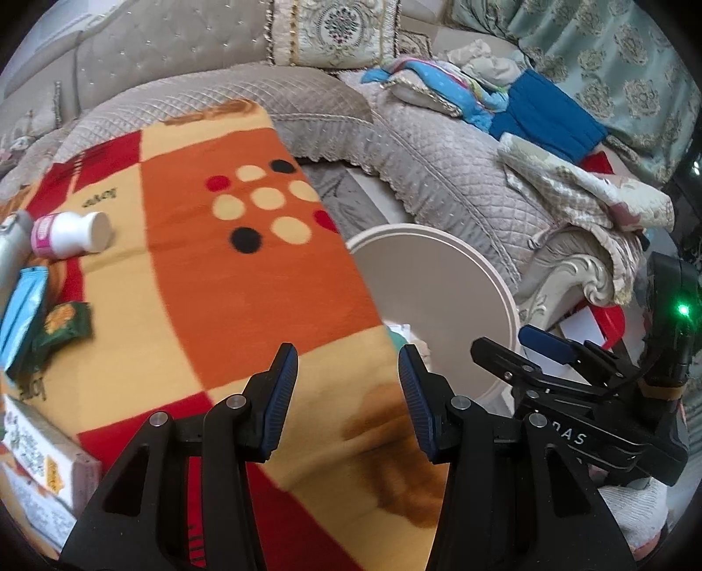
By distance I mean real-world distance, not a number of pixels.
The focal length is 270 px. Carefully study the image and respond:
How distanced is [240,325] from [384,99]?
1099 mm

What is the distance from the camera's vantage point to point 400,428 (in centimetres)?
15.6

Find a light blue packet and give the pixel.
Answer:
(22, 312)

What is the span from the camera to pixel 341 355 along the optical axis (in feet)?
0.586

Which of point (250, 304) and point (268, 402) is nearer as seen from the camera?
point (268, 402)

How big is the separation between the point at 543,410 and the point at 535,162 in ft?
2.095

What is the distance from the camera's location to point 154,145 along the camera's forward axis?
284 millimetres

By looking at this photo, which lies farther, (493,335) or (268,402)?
(493,335)

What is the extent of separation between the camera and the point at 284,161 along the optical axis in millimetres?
291

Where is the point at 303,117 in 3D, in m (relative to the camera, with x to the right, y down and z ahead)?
(-0.162, -0.626, 0.849)

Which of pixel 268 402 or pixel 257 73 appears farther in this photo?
pixel 257 73

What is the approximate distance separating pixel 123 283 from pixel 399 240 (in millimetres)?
340

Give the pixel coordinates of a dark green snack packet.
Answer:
(64, 327)

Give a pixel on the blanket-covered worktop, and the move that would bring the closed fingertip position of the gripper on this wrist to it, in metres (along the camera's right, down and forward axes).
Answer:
(246, 281), offset (-0.076, -0.039, 0.065)

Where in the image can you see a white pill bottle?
(70,235)

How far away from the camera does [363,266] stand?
385 mm

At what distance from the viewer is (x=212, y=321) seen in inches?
6.82

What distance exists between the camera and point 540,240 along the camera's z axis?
1.727 ft

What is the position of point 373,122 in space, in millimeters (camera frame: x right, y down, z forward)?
(106, -678, 967)

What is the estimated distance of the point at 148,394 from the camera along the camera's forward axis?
0.443 ft

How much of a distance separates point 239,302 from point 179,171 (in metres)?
0.204
